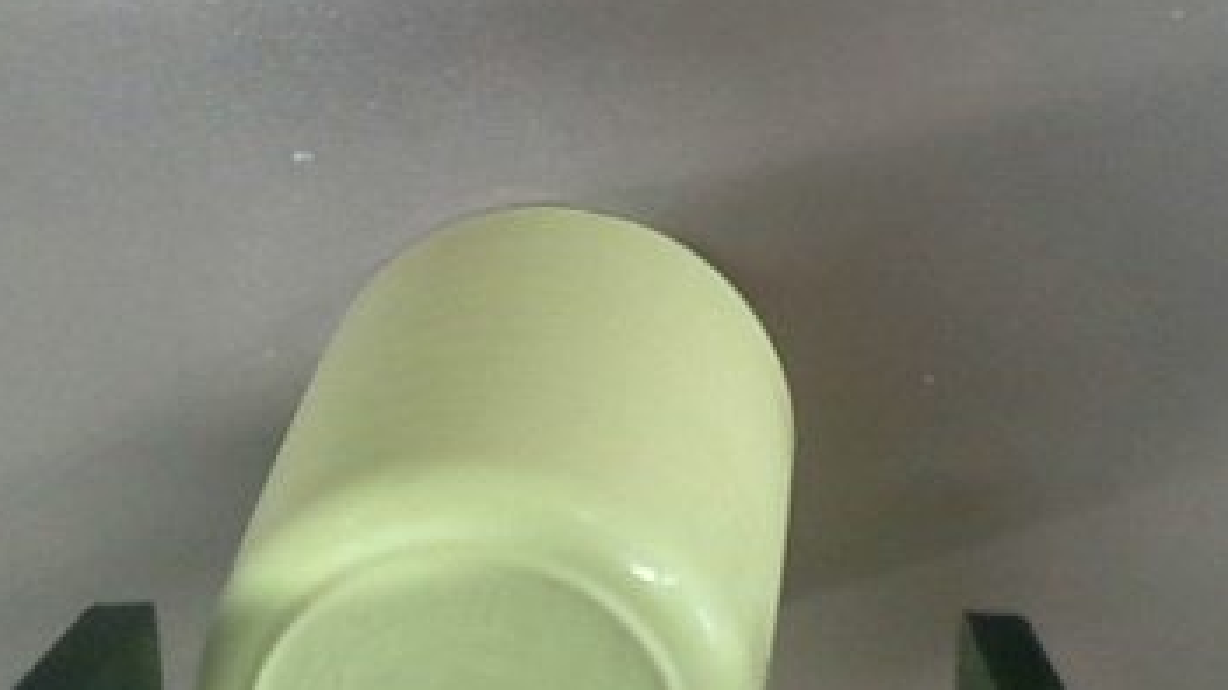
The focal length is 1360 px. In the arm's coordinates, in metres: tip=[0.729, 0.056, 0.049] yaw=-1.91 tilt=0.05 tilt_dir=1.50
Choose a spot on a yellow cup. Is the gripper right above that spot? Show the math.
Yellow cup: at (488, 663)
Spot straight below the gripper: (573, 645)
Offset right in the image ≈ -0.004 m
Offset up in the image ≈ 0.015 m
Image right, in the arm's axes = (cos(yaw), sin(yaw)) = (cos(-1.91), sin(-1.91)) = (-0.333, -0.943)
Image up, in the arm's axes = (-sin(yaw), cos(yaw)) = (0.943, -0.333)
Move = offset right * image right + offset up * image up = -0.004 * (-0.333, -0.943) + 0.015 * (0.943, -0.333) = (0.015, -0.001) m
New position = tip + move = (0.729, 0.056) + (0.015, -0.001) = (0.744, 0.055) m
Distance to move = sqrt(0.015^2 + (-0.001)^2) = 0.015 m
Lined up (within 0.02 m)? 0.015 < 0.02, so yes
